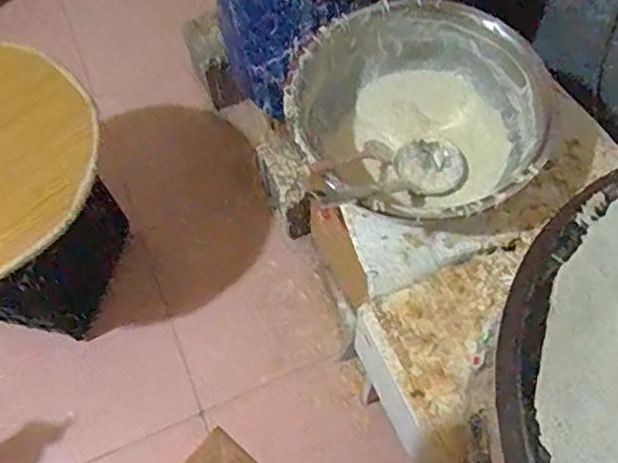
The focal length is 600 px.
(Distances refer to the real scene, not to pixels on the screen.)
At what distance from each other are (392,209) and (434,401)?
0.870ft

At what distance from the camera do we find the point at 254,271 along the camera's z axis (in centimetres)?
159.0

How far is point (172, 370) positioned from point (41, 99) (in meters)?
0.687

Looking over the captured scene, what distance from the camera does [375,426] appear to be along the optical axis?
1474mm

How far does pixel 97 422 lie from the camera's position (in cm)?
139.6

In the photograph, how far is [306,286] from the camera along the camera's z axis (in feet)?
5.041

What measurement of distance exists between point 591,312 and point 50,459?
4.122ft

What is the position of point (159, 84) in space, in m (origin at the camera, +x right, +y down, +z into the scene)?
(-0.425, -0.418, 1.697)

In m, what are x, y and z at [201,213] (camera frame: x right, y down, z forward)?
(-0.344, -0.057, 1.915)

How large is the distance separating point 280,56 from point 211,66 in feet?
1.281

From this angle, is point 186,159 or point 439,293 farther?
point 186,159

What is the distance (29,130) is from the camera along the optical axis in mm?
1174

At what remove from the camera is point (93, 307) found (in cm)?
159.7

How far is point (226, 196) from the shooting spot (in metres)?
1.900

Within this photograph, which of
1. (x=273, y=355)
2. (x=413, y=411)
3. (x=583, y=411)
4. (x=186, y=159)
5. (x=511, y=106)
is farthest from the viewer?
(x=186, y=159)

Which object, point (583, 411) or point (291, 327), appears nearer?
point (583, 411)

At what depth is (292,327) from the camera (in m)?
1.505

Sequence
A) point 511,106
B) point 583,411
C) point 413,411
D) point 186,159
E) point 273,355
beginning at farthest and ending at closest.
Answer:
1. point 186,159
2. point 273,355
3. point 511,106
4. point 413,411
5. point 583,411

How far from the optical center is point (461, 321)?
85.6 cm

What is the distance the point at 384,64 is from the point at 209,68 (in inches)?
28.07

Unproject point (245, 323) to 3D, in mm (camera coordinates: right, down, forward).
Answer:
(-162, 234, 1521)

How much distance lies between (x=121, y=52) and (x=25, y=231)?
717mm

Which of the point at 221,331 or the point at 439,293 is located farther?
the point at 221,331
